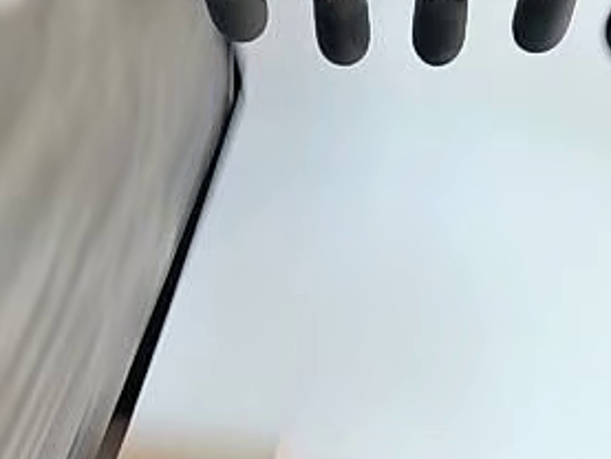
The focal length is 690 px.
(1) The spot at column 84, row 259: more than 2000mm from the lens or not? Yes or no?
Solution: no
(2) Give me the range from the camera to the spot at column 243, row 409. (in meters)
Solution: approx. 1.490m
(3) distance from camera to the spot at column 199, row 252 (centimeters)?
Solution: approx. 167.2cm
